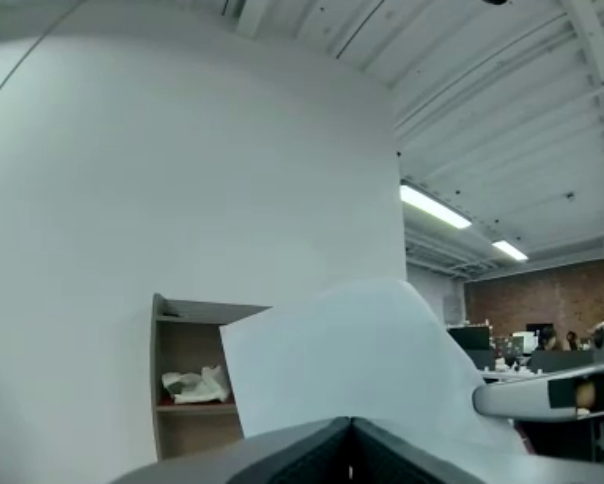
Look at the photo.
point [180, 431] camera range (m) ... 0.521
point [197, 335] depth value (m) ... 0.647
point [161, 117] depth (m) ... 0.843
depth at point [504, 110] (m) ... 1.434
